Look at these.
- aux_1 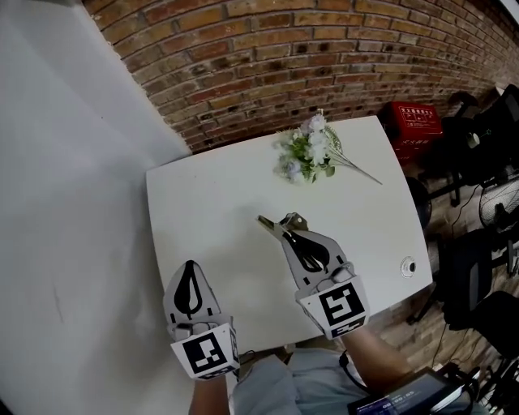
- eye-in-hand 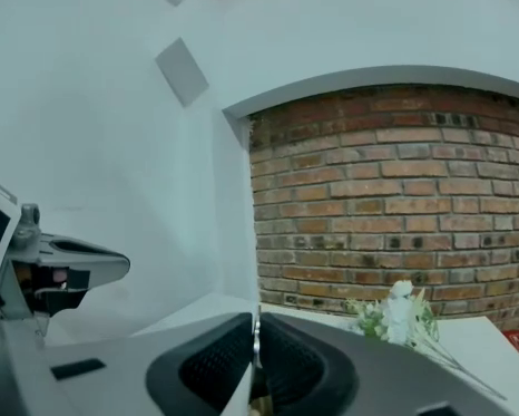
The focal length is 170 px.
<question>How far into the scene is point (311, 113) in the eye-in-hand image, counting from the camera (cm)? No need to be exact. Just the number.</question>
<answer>60</answer>
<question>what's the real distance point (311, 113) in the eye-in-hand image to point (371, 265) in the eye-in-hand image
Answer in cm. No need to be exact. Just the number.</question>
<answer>59</answer>
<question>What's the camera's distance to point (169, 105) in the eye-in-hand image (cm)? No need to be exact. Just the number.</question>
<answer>56</answer>
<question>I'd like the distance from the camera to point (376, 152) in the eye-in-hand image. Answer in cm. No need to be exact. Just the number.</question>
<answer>50</answer>
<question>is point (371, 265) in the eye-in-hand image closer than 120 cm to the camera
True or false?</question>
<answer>true</answer>
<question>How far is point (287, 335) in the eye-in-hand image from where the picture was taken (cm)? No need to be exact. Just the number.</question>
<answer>7</answer>
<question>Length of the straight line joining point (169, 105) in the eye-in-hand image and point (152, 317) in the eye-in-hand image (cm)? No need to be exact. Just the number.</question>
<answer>76</answer>
